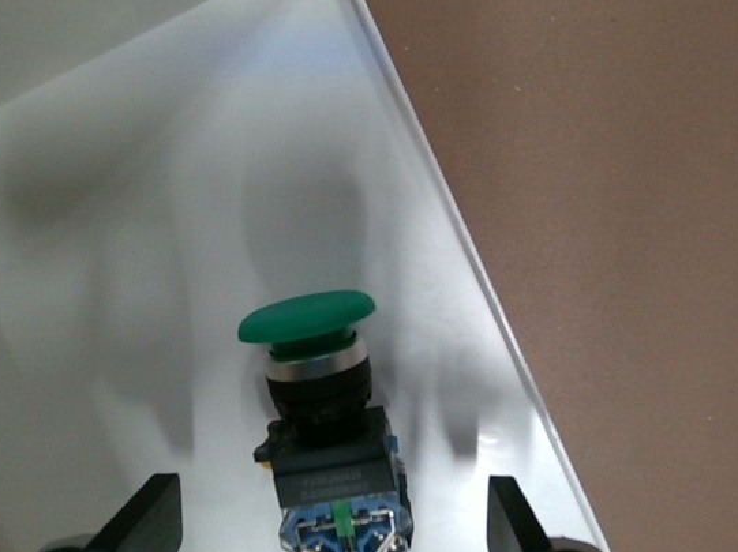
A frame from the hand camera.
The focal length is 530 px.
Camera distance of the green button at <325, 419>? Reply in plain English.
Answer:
Around 14.1 cm.
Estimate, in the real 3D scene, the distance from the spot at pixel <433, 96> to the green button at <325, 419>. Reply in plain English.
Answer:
Looks like 15.9 cm.
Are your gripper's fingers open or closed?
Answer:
They are open
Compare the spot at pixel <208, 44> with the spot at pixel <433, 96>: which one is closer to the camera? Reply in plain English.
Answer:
Closer: the spot at pixel <208, 44>
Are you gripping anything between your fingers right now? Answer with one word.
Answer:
No
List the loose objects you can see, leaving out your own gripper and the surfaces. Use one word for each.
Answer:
Button
